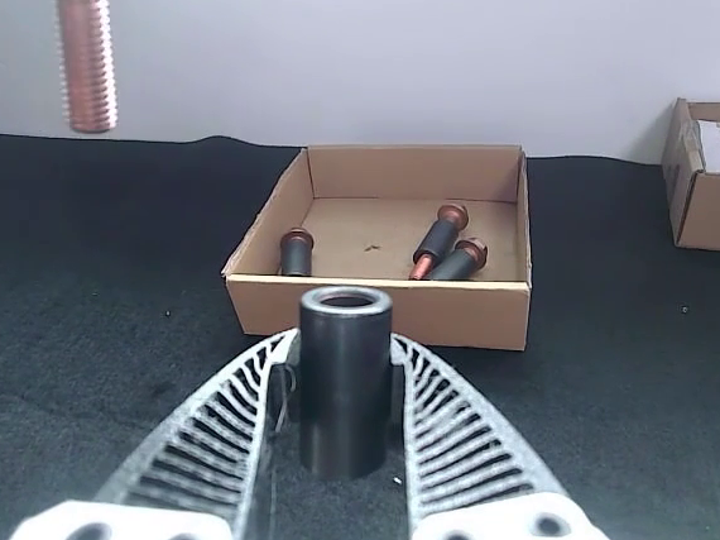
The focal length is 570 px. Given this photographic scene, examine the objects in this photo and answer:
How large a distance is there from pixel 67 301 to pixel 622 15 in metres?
0.410

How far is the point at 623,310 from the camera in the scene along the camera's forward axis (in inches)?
12.14

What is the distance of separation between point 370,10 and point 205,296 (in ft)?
0.804

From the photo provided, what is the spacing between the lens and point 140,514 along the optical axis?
3.02 inches

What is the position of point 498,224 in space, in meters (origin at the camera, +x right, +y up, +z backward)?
(0.092, 0.030, -0.380)

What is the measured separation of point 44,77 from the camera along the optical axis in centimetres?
55.3

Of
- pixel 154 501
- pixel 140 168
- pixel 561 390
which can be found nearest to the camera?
pixel 154 501

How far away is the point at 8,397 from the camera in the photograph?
0.310 m

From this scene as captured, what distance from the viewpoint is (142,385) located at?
30.4 centimetres

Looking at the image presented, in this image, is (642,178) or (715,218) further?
(642,178)

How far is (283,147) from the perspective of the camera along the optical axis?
20.37 inches

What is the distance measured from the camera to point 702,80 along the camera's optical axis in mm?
391

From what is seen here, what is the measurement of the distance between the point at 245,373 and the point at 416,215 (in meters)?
0.298

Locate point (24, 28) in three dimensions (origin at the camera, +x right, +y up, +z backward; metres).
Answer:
(-0.311, 0.224, -0.526)

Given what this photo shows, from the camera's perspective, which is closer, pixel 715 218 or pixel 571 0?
pixel 715 218

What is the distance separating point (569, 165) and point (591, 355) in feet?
0.667

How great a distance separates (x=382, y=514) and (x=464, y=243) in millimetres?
156

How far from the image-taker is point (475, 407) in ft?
0.336

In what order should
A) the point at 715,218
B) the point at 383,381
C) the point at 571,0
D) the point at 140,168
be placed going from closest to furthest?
1. the point at 383,381
2. the point at 715,218
3. the point at 571,0
4. the point at 140,168

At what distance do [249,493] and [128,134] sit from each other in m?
0.552

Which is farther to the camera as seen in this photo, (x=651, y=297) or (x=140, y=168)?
(x=140, y=168)

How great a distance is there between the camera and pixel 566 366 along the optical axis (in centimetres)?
28.3

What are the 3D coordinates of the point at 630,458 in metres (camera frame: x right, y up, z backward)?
(0.111, -0.077, -0.240)
